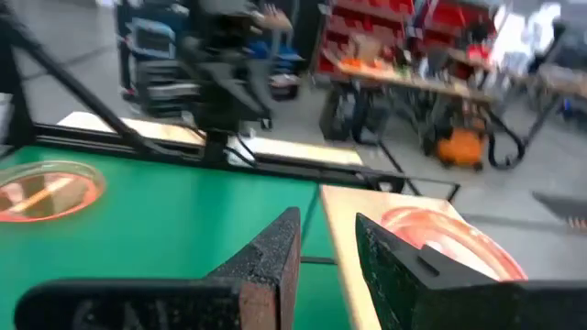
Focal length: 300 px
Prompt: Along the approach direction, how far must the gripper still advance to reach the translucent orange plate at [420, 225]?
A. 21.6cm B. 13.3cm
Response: A

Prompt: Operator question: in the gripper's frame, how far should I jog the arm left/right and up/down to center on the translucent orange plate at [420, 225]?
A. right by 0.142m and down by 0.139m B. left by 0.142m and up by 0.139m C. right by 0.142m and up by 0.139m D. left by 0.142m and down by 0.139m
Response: A

